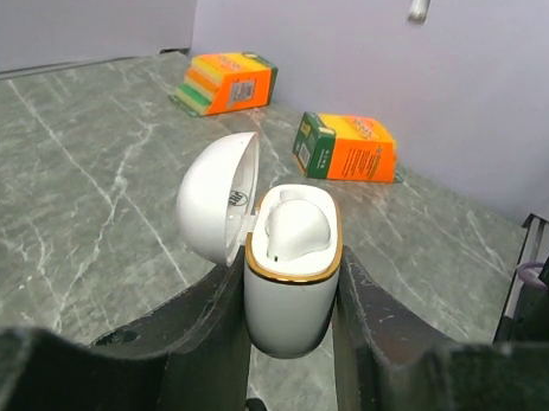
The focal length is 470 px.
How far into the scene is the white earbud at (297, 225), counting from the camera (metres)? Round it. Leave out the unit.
0.11
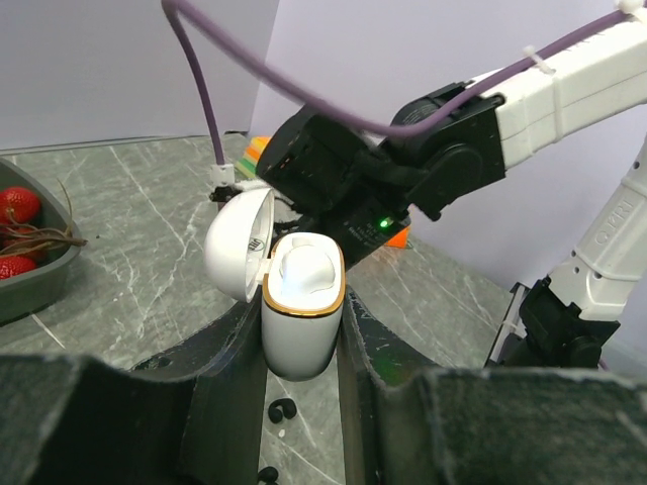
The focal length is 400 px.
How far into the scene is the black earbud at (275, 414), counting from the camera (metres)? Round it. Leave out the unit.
0.36
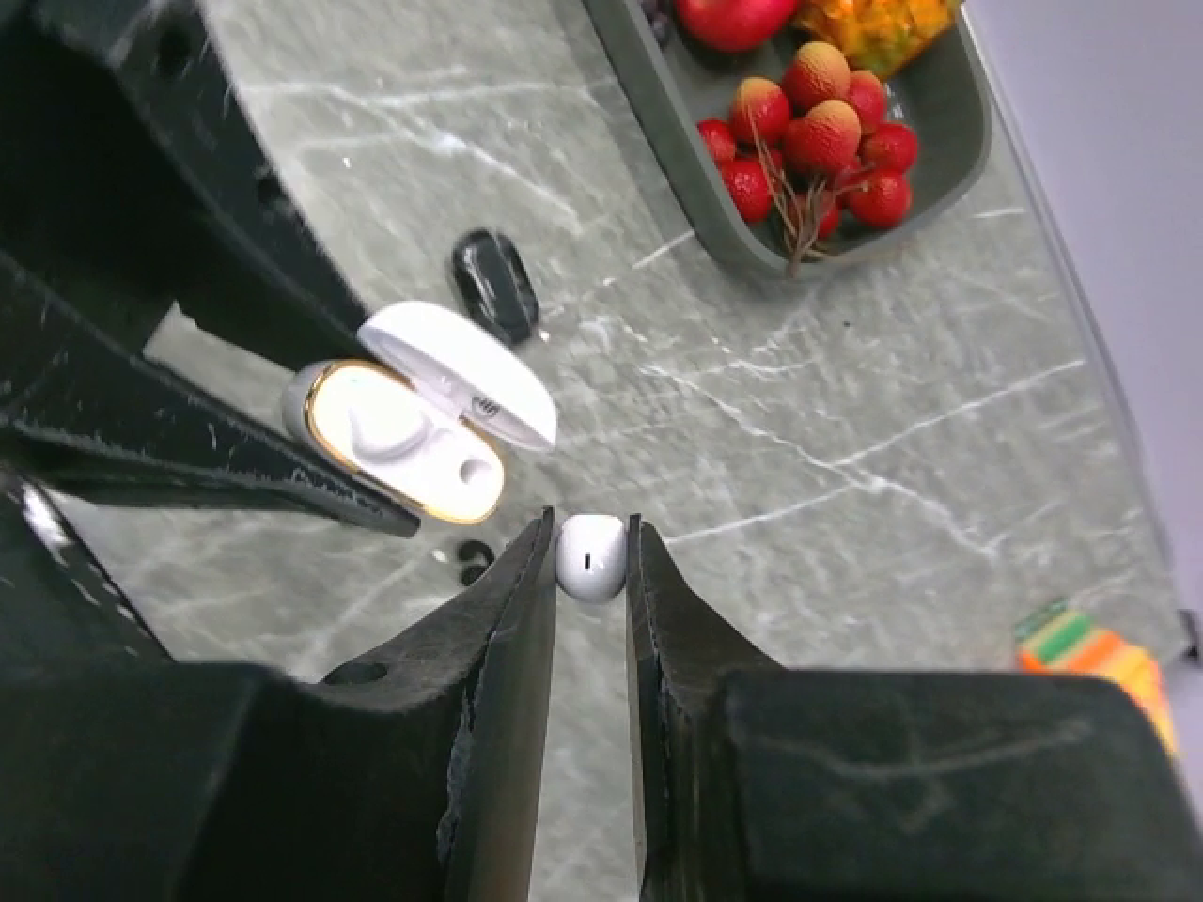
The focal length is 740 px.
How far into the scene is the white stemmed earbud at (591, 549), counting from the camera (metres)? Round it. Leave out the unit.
0.14
